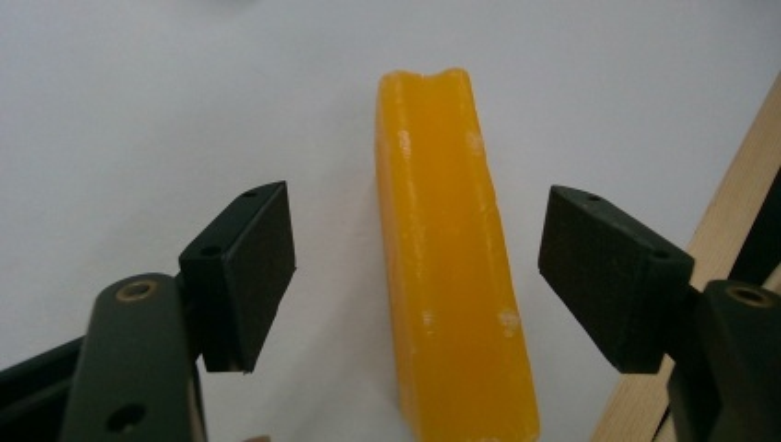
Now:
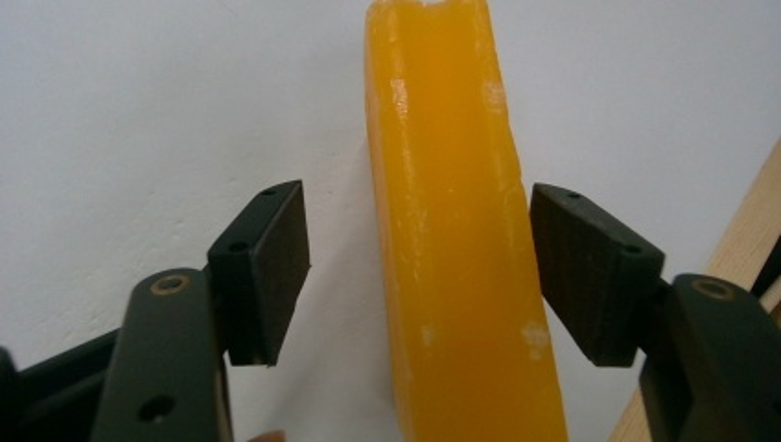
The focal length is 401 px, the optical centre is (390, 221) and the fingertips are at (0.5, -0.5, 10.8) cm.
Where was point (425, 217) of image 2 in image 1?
[425, 230]
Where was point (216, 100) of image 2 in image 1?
[245, 145]
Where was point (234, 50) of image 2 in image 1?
[262, 104]
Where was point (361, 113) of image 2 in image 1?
[371, 157]
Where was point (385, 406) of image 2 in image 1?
[391, 406]
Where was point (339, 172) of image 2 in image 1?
[352, 206]
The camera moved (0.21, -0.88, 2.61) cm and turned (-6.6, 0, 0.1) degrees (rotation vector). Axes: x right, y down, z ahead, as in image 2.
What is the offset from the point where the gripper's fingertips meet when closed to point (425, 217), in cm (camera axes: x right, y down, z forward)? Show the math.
Same point in image 1: (425, 230)
Lens distortion: small
Corrected for the turn = (425, 230) rotated by (6.6, 0, -0.1) degrees = (425, 184)
Parallax in y = 184 - 217 = -33 px
Pixels from centre = 184 - 221 = -37 px
Depth = (focal length · move down - pixels from centre · move ahead) / parallax = (401 · (-0.88) - (-37) · 2.61) / (-33) = (-352.88 - (-96.57)) / (-33) = -256.31 / (-33) = 7.8 cm
Right of the camera = (x - centre x) · depth / focal length = (425 - 390) · 7.8 / 401 = 0.7 cm
Down from the camera = (y - centre y) · depth / focal length = (217 - 221) · 7.8 / 401 = -0.1 cm
Offset = (right, down, depth) - fingertips = (0.7, -0.1, 7.8) - (0.5, -0.5, 10.8) = (0.2, 0.4, -3.0) cm
If I closed now, would that point be between the fingertips? maybe
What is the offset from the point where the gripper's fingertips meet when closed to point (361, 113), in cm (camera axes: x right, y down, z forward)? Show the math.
Same point in image 1: (371, 157)
Lens distortion: small
Corrected for the turn = (371, 157) rotated by (6.6, 0, -0.1) degrees = (370, 109)
Parallax in x = 370 - 361 = 9 px, too small to triangulate
Estimated depth ≈ 15.9 cm
Right of the camera = (x - centre x) · depth / focal length = (361 - 390) · 15.9 / 401 = -1.1 cm
Down from the camera = (y - centre y) · depth / focal length = (113 - 221) · 15.9 / 401 = -4.3 cm
Offset = (right, down, depth) - fingertips = (-1.1, -4.3, 15.9) - (0.5, -0.5, 10.8) = (-1.6, -3.8, 5.1) cm
If I closed now, would that point be between the fingertips? no
